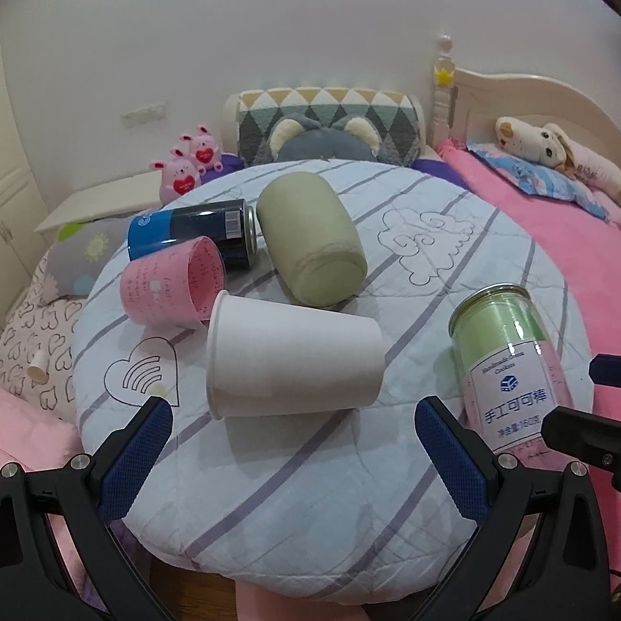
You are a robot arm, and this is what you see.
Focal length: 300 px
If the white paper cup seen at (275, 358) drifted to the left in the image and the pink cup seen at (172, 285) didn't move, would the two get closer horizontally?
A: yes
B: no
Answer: A
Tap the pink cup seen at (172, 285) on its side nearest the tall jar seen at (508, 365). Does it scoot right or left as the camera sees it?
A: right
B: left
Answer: B
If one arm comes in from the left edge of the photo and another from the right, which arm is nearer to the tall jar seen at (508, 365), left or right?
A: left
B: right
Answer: B
